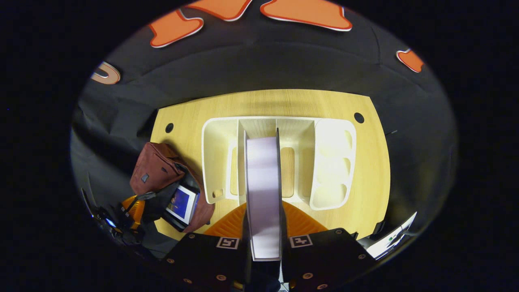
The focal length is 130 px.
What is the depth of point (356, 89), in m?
0.383
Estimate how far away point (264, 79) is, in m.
0.367
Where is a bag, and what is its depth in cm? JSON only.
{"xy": [156, 174], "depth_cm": 36.9}
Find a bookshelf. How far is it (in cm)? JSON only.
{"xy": [219, 162], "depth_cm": 37.4}
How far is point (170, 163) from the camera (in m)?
0.372
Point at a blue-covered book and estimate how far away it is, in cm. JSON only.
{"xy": [181, 202], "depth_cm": 37.7}
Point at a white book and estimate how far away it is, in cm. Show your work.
Pixel: (264, 178)
Edges: (246, 199), (281, 198)
Span in the image = sqrt((281 - 246)**2 + (199 - 198)**2) = 35 px
Actual span ~ 3.2 cm
Distance = focal length * actual span / span in the image = 130 * 3.2 / 35 = 11.9 cm
